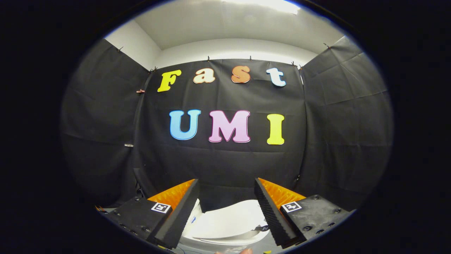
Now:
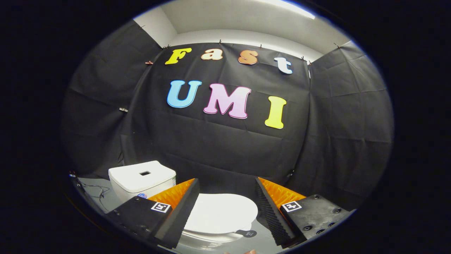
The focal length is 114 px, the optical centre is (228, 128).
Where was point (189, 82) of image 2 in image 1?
[188, 112]
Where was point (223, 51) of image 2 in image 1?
[214, 71]
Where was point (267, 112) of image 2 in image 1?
[268, 131]
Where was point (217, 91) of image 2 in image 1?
[218, 119]
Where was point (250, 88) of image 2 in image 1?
[249, 111]
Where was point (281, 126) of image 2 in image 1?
[282, 142]
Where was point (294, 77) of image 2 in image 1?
[288, 88]
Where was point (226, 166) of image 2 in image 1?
[240, 184]
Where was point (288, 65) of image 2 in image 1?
[280, 75]
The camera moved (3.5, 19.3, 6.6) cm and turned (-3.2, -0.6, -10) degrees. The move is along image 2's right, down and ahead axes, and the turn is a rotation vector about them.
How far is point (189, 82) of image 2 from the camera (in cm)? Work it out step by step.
Same point in image 1: (188, 112)
Lens distortion: too large to triangulate
Estimated depth ~ 94.9 cm
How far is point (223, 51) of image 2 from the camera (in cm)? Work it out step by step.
Same point in image 1: (214, 71)
Lens distortion: too large to triangulate
Estimated depth ~ 97.0 cm
